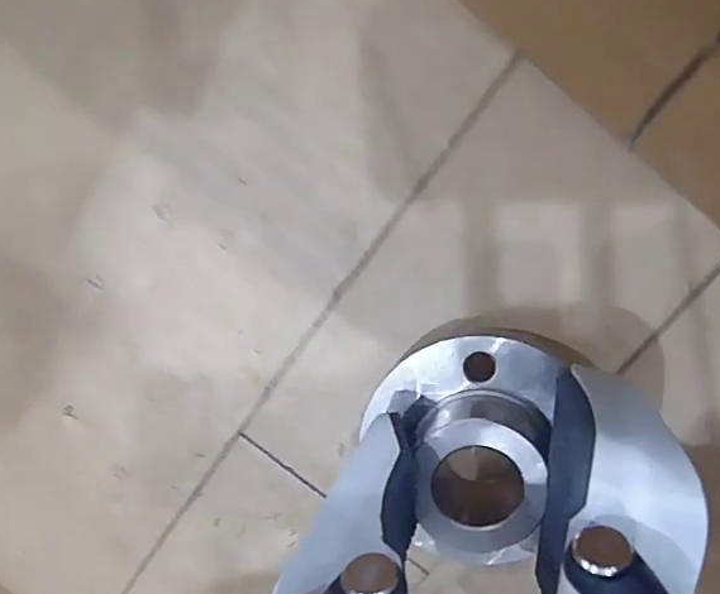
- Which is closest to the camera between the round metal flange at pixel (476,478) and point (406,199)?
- the round metal flange at pixel (476,478)
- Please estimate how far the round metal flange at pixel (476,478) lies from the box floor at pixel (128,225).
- roughly 10.2 cm
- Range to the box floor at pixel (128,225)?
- roughly 16.4 cm
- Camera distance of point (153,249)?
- roughly 16.3 cm
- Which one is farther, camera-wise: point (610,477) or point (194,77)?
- point (194,77)
